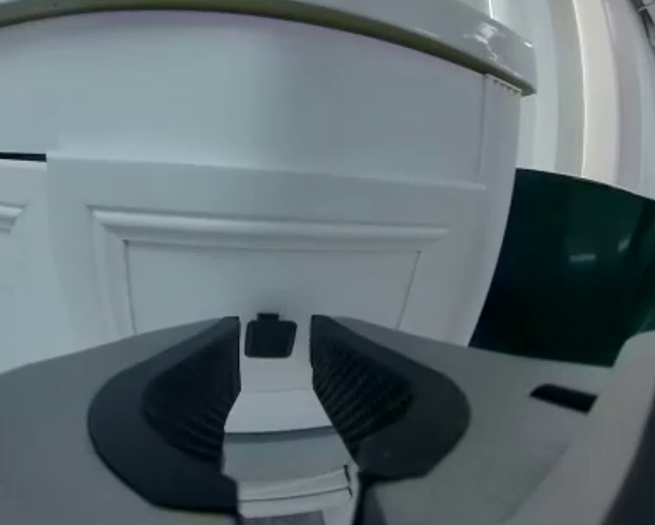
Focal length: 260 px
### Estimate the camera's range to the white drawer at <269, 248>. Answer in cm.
~14.9 centimetres

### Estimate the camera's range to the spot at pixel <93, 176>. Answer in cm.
~9.8 centimetres

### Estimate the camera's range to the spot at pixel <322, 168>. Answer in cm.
~14.2 centimetres

